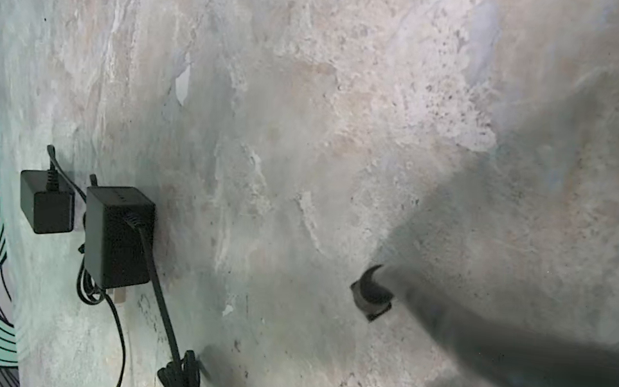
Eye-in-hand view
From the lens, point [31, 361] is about 61.2 cm away.
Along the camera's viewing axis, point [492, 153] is 10.8 cm out.
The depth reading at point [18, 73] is 57.6 cm.
